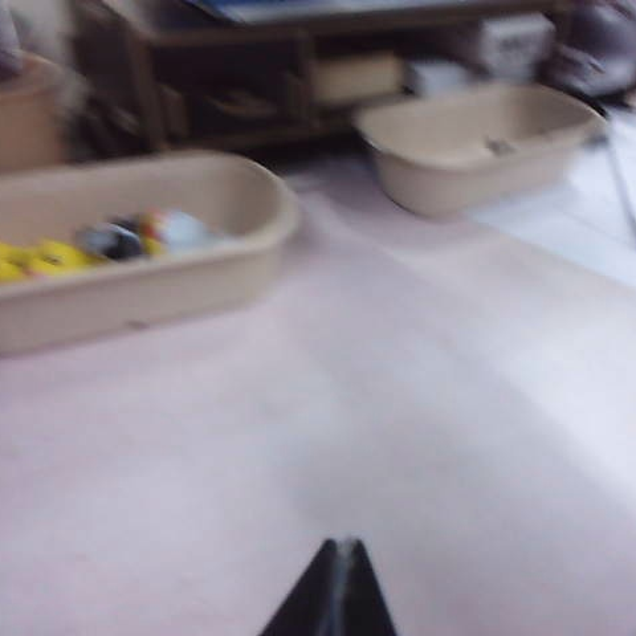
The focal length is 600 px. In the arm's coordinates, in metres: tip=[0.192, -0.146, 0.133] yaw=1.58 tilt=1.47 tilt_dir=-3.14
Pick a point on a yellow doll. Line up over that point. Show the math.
Yellow doll: pixel (16, 256)
Where the gripper would land: below the picture
Offset right in the picture ≈ -0.190 m
Offset up in the picture ≈ 0.216 m
Picture right, in the arm's axes = (cos(yaw), sin(yaw)) = (cos(1.58), sin(1.58)) = (-0.009, 1.000)
Picture up, in the arm's axes = (-sin(yaw), cos(yaw)) = (-1.000, -0.009)
Move = offset right × picture right + offset up × picture up = -0.190 × (-0.009, 1.000) + 0.216 × (-1.000, -0.009) = (-0.214, -0.192) m
New position = tip + move = (0.192, -0.146) + (-0.214, -0.192) = (-0.022, -0.338) m
Distance to move = √((-0.214)² + (-0.192)²) = 0.288 m
Already lined up (within 0.02 m)? 0.288 ≥ 0.02, so no
